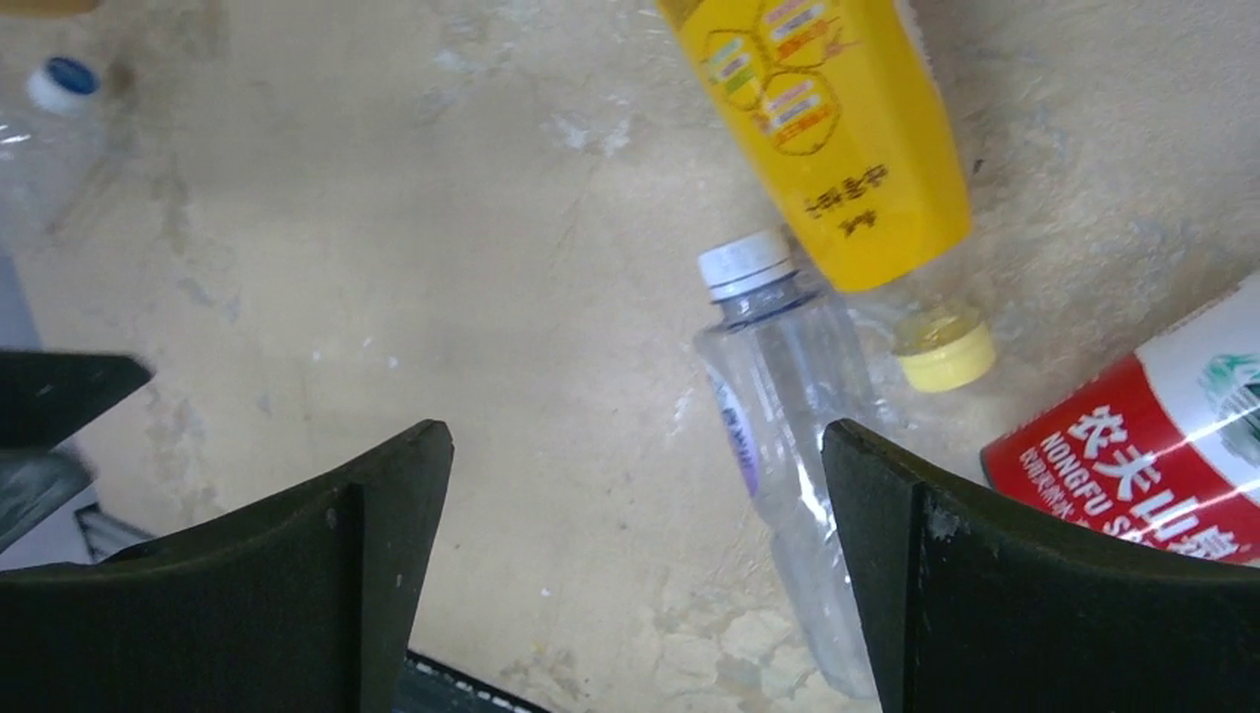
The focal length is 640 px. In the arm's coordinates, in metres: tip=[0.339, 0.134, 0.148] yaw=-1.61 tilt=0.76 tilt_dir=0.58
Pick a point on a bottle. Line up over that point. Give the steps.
Bottle: at (812, 67)
Spot straight below the gripper: (752, 349)
Offset right in the image ≈ 0.018 m
Offset up in the image ≈ 0.085 m
Image right, in the arm's axes = (cos(yaw), sin(yaw)) = (cos(-1.61), sin(-1.61)) = (-0.039, -0.999)
Image up, in the arm's axes = (-sin(yaw), cos(yaw)) = (0.999, -0.039)
Move = offset right × image right + offset up × image up = 0.018 × (-0.039, -0.999) + 0.085 × (0.999, -0.039) = (0.084, -0.021) m
Target = tip + move = (0.339, 0.134) + (0.084, -0.021) = (0.423, 0.113) m
Length of the move = √(0.084² + (-0.021)²) = 0.087 m
Already lined up (within 0.02 m)? 0.087 ≥ 0.02, so no
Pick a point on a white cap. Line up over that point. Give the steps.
White cap: at (742, 266)
Spot straight below the gripper: (752, 349)
Offset right in the image ≈ -0.008 m
Offset up in the image ≈ 0.026 m
Image right, in the arm's axes = (cos(yaw), sin(yaw)) = (cos(-1.61), sin(-1.61)) = (-0.039, -0.999)
Image up, in the arm's axes = (-sin(yaw), cos(yaw)) = (0.999, -0.039)
Move = offset right × image right + offset up × image up = -0.008 × (-0.039, -0.999) + 0.026 × (0.999, -0.039) = (0.026, 0.007) m
Target = tip + move = (0.339, 0.134) + (0.026, 0.007) = (0.365, 0.141) m
Length of the move = √(0.026² + 0.007²) = 0.027 m
Already lined up (within 0.02 m)? 0.027 ≥ 0.02, so no
